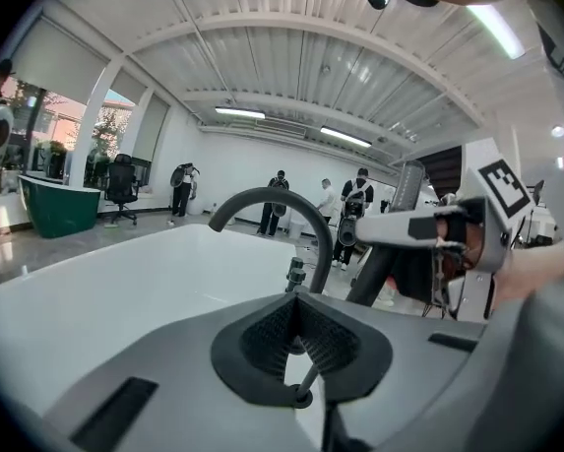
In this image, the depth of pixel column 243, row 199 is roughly 0.21m.
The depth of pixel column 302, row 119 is 2.92m.
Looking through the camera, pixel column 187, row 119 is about 3.02m away.
